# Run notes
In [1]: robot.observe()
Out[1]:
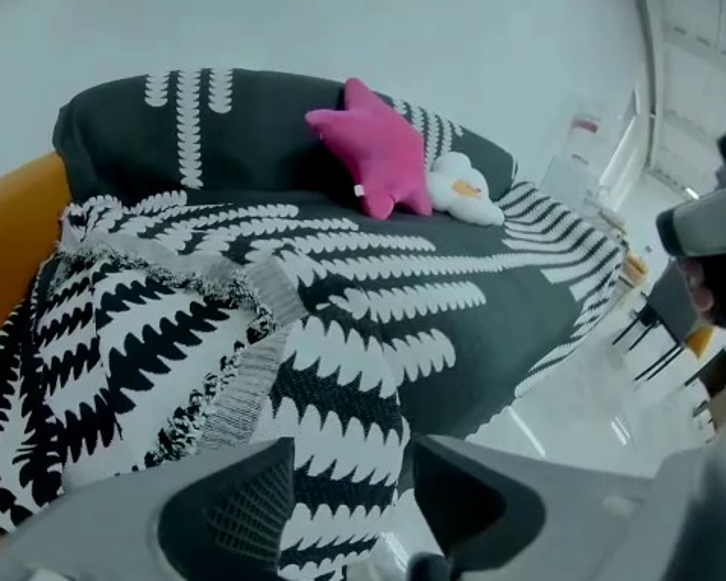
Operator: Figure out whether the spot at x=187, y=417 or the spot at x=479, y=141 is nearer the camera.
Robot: The spot at x=187, y=417.
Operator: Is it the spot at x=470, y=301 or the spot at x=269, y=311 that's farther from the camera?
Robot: The spot at x=470, y=301.
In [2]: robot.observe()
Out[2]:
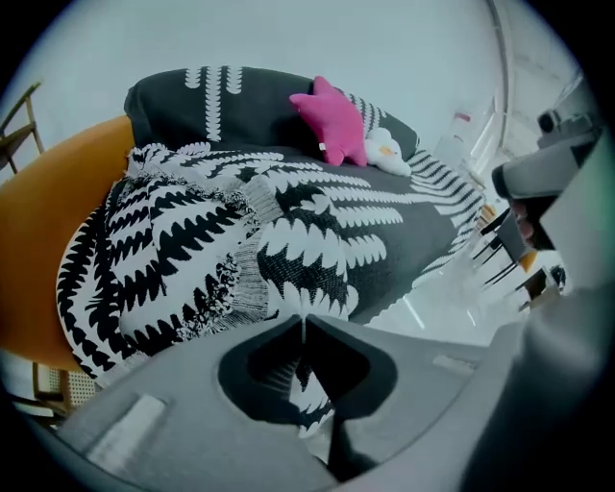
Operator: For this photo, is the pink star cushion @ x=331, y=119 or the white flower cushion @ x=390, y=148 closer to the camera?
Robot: The pink star cushion.
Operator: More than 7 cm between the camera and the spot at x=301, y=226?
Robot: Yes.
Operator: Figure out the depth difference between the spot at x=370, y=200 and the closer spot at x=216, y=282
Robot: Around 19.1 cm.
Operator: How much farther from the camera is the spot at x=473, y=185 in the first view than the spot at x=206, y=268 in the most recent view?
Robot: 60.5 cm.
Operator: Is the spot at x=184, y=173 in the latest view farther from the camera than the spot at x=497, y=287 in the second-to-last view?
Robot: No.
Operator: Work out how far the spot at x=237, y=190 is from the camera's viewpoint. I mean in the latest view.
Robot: Around 18.7 cm.
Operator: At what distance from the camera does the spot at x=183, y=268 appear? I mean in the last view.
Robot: Around 10.5 cm.
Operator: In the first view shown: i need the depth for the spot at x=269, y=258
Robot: Around 20.4 cm.
